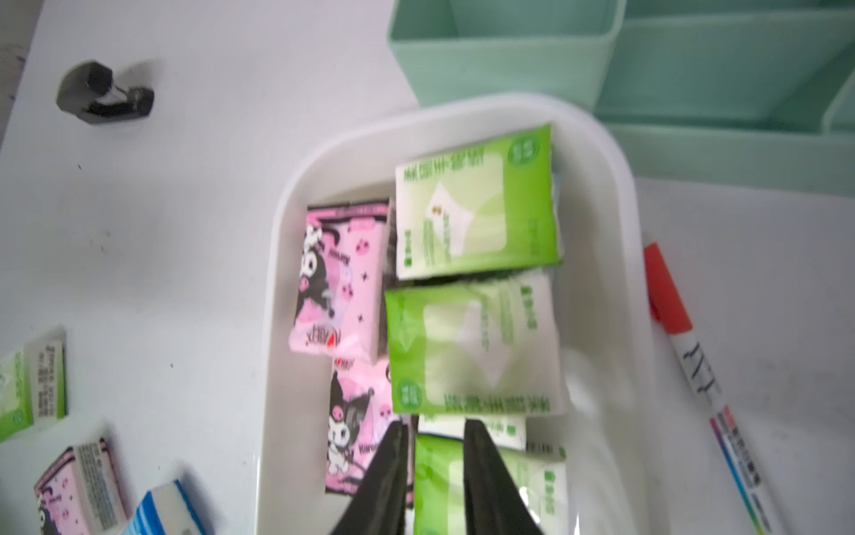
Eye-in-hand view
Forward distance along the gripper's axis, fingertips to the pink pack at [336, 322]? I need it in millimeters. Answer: about 51 mm
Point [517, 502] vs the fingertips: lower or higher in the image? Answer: lower
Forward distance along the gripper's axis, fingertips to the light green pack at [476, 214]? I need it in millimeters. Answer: about 57 mm
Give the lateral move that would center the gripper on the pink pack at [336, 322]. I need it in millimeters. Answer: 43 mm left
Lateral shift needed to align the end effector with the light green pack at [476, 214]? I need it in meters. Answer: 0.019 m right
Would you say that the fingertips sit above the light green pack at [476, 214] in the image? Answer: no
